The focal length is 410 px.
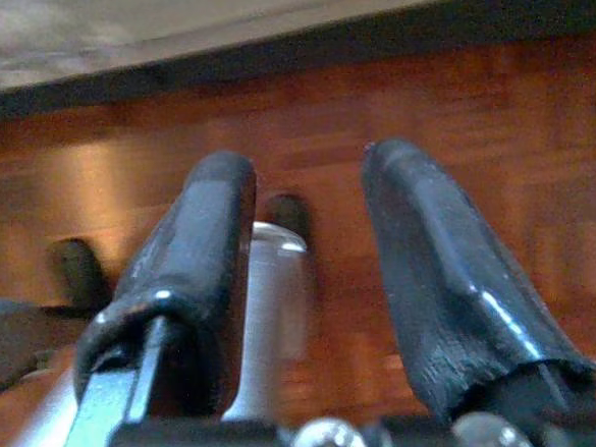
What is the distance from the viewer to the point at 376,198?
0.285ft

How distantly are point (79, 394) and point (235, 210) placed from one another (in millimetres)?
36

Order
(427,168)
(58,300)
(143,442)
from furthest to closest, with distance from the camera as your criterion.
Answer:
1. (58,300)
2. (427,168)
3. (143,442)

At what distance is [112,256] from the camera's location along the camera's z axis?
67.8cm

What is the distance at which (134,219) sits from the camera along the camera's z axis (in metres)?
0.670

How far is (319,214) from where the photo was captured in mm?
634

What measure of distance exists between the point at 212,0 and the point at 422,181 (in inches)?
14.87

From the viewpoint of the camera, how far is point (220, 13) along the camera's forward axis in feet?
1.298

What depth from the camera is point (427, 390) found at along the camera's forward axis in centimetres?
6.6

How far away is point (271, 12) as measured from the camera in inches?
16.33

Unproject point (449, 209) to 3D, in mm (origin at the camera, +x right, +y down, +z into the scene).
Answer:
(24, -2, 65)

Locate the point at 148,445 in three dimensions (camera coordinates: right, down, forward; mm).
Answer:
(-18, 26, 48)

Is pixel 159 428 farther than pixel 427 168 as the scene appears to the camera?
No

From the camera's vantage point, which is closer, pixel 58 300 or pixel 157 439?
pixel 157 439

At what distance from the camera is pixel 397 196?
0.075m

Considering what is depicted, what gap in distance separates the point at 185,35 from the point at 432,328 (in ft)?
1.441

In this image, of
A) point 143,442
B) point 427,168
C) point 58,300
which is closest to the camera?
point 143,442

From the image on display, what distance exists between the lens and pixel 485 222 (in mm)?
65

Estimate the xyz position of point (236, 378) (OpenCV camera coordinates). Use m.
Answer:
(-0.011, 0.027, 0.071)

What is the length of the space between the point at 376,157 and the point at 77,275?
67.8 centimetres

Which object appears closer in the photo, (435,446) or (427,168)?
(435,446)
